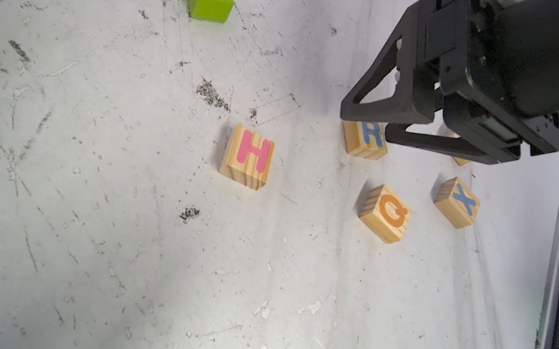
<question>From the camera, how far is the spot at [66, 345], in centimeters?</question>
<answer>About 14.1 centimeters from the camera.</answer>
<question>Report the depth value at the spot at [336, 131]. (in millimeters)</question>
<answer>Looks like 286 millimeters.</answer>
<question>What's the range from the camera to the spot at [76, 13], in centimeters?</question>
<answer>The depth is 20.2 centimeters.</answer>
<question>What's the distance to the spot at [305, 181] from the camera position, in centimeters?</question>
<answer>Roughly 24.9 centimeters from the viewpoint.</answer>
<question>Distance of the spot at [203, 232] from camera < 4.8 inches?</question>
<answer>no</answer>
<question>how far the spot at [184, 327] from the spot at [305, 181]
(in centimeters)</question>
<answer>My estimate is 12.7 centimeters.</answer>
